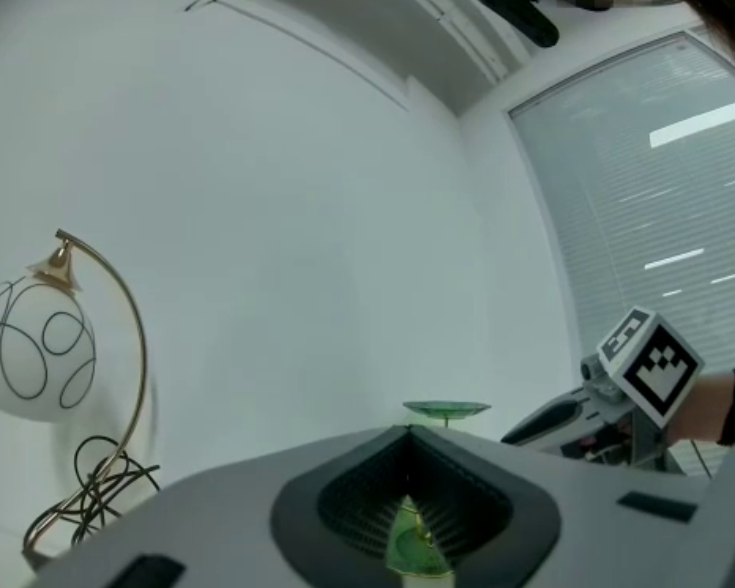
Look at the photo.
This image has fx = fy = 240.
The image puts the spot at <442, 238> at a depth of 76 centimetres.
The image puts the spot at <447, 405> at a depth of 40 centimetres.
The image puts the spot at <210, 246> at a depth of 37 centimetres.
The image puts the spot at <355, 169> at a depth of 61 centimetres.
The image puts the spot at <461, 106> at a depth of 130 centimetres.
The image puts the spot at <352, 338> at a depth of 48 centimetres.
